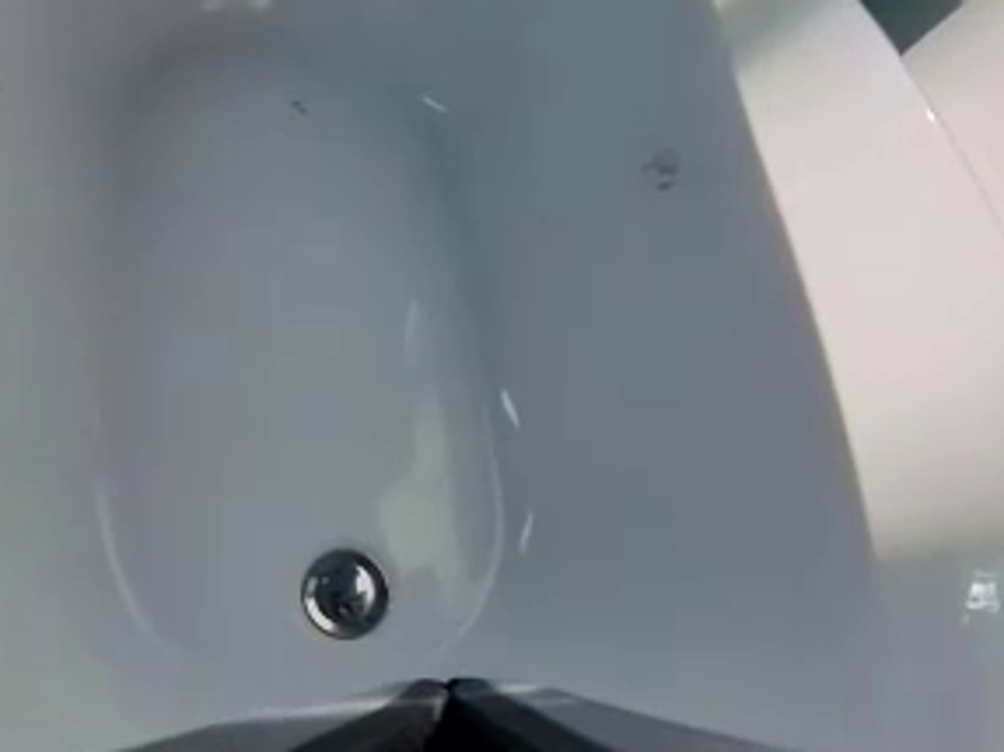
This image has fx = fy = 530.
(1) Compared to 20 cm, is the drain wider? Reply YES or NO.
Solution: NO
